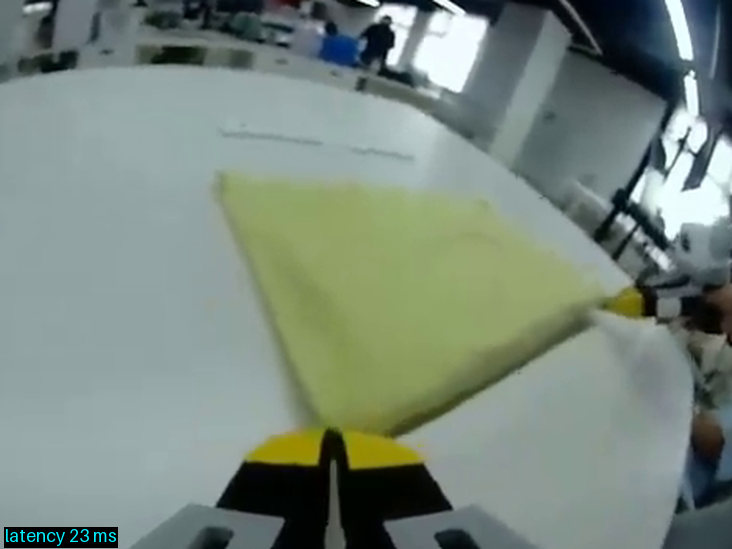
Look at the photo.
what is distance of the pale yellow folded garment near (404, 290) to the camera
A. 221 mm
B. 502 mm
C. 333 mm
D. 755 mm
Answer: A
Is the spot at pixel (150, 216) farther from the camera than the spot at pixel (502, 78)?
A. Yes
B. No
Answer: B
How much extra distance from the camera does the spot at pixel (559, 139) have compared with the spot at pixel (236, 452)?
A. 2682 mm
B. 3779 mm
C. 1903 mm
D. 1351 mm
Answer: B
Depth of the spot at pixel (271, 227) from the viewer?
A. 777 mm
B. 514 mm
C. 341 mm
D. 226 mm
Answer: D
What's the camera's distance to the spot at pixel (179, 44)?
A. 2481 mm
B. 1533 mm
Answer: B
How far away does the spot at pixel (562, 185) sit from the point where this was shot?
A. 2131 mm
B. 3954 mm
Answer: B
